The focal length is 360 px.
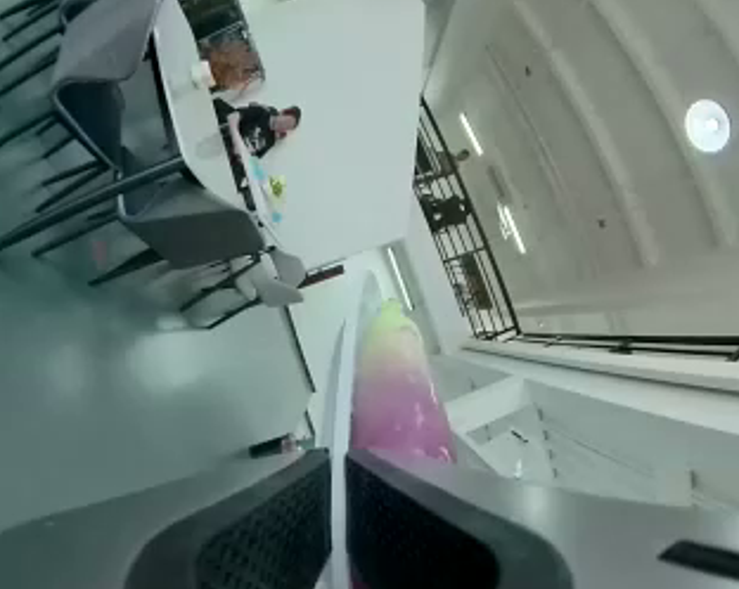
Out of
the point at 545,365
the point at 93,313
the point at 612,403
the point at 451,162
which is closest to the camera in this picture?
the point at 93,313

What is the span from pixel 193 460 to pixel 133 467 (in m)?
0.55

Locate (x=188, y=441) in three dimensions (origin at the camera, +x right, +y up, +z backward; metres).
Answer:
(-1.005, -0.845, -1.800)

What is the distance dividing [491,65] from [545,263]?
4625mm

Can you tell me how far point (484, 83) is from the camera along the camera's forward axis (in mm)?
7439

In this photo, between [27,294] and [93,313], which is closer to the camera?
[27,294]

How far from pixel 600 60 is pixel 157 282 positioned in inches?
273.32

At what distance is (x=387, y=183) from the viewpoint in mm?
4379

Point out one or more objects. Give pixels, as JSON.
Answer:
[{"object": "plate", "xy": [332, 408]}, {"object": "eggplant", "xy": [396, 382]}]

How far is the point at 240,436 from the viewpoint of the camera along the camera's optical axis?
258.4 centimetres

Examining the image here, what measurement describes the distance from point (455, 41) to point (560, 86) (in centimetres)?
243.1

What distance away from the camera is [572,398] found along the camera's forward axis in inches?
102.63

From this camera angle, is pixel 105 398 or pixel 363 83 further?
pixel 363 83

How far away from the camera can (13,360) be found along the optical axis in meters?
0.81

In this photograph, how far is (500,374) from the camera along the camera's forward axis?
12.862ft

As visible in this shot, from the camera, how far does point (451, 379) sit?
6.19 m

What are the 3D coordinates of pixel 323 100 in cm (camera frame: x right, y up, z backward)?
(-57.1, 255.8, -430.9)

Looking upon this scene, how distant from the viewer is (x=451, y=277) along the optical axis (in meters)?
6.16
